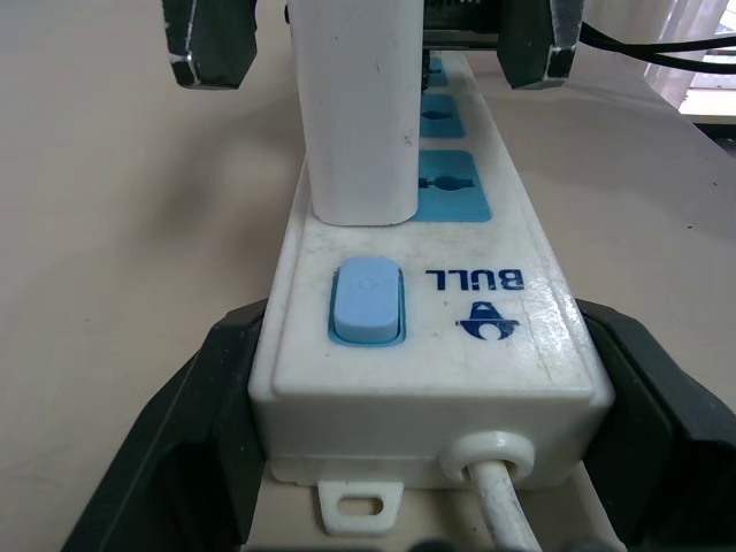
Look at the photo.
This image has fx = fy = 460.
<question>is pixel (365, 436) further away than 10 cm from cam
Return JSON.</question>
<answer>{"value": false}</answer>
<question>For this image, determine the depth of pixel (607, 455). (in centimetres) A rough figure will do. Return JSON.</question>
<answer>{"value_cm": 7}</answer>
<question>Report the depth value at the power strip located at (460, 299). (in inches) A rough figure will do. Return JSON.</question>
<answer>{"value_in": 3}</answer>
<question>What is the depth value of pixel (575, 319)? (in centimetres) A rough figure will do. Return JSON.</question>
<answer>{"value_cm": 8}</answer>
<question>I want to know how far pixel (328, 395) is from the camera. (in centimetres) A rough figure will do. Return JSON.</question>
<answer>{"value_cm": 7}</answer>
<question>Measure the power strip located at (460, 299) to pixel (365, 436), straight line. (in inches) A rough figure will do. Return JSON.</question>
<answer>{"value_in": 1}</answer>
